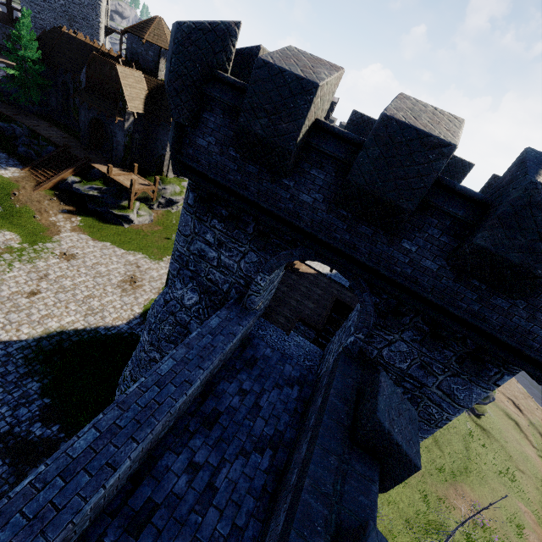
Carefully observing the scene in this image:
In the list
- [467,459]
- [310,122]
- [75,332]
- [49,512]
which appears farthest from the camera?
[467,459]

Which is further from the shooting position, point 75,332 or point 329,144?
point 75,332

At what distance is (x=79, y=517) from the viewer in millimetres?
3770

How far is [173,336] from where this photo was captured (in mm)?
9594

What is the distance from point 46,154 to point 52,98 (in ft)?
39.4

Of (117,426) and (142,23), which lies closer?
(117,426)

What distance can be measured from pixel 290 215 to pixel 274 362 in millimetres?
4737

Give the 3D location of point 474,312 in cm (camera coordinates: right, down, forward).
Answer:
(425, 86, 565)

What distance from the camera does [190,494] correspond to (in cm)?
522

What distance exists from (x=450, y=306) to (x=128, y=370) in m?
11.8

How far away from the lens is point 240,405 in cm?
704

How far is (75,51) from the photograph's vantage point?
3053 centimetres

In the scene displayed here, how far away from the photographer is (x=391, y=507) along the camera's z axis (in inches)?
705

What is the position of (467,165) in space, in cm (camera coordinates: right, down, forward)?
(935, -501, 1287)

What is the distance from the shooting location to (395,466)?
5238 millimetres

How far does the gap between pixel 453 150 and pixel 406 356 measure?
16.6 ft

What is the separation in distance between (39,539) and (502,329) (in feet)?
27.3

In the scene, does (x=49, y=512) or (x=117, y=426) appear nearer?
(x=49, y=512)

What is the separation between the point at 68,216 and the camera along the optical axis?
24953 mm

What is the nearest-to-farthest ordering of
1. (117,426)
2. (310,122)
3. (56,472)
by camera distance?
(56,472)
(117,426)
(310,122)

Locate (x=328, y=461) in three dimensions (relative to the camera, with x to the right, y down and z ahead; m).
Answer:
(1.05, 3.51, 4.98)

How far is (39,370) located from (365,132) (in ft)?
71.3

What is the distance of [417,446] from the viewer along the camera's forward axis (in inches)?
211
